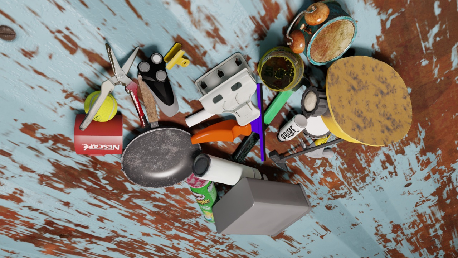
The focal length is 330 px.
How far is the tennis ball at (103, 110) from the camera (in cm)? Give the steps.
Opposite edges: (84, 106), (117, 106)
Real size across the view ≈ 7.1 cm
Size in pixels = 117 − 84 = 33 px
Depth = focal length × real size ÷ size in pixels = 330 × 7.1 ÷ 33 = 71.0 cm
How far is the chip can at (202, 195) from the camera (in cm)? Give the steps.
Opposite edges: (191, 175), (214, 222)
Real size across the view ≈ 16.0 cm
Size in pixels = √((214 − 191)² + (222 − 175)²) = 52 px
Depth = focal length × real size ÷ size in pixels = 330 × 16.0 ÷ 52 = 101.5 cm
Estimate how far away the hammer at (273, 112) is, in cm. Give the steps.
Opposite edges: (305, 76), (231, 159)
Real size across the view ≈ 28.9 cm
Size in pixels = √((305 − 231)² + (159 − 76)²) = 111 px
Depth = focal length × real size ÷ size in pixels = 330 × 28.9 ÷ 111 = 85.9 cm
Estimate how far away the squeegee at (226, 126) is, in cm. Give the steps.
Opposite edges: (261, 84), (262, 161)
Real size across the view ≈ 19.2 cm
Size in pixels = √((262 − 261)² + (161 − 84)²) = 77 px
Depth = focal length × real size ÷ size in pixels = 330 × 19.2 ÷ 77 = 82.3 cm
